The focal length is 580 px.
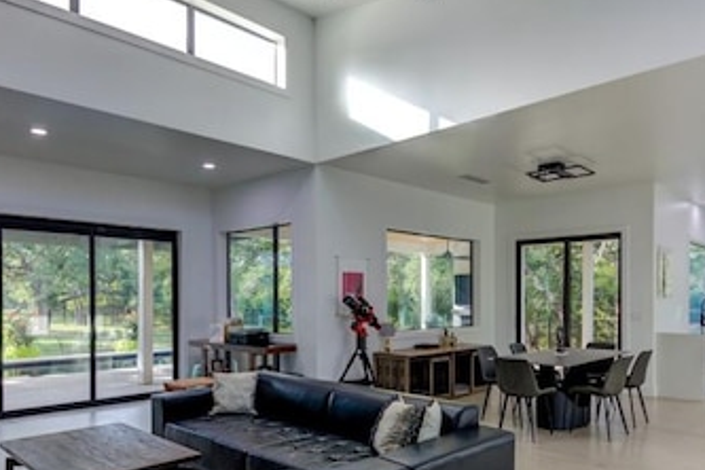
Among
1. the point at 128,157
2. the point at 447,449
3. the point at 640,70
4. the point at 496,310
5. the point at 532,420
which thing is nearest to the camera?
the point at 447,449

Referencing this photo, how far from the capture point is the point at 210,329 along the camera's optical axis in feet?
28.6

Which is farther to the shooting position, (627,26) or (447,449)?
(627,26)

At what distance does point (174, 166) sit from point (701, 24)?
585 centimetres

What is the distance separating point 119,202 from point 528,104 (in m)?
5.49

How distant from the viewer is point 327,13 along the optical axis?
24.0 feet

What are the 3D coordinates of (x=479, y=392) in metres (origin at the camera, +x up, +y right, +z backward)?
(-2.36, 1.89, -8.22)

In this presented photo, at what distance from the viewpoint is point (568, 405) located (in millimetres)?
5728

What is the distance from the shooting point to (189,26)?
6.53 meters

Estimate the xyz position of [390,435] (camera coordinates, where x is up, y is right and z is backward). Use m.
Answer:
(-1.22, 0.24, -3.36)

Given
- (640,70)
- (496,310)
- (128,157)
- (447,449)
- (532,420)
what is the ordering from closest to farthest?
(447,449) < (640,70) < (532,420) < (128,157) < (496,310)

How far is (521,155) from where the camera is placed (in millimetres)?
6829

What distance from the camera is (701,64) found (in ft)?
13.7

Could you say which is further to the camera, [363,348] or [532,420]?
[363,348]

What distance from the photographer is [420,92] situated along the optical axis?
6.05 meters

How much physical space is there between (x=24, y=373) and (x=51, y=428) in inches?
49.4

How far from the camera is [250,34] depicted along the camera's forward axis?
277 inches

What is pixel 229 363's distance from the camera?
811 cm

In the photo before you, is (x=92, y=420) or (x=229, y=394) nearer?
(x=229, y=394)

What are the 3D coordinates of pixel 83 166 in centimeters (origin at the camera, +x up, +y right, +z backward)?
(81, -335, -755)

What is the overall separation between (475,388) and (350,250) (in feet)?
9.89

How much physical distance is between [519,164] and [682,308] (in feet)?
13.8

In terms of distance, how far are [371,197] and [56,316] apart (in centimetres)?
431
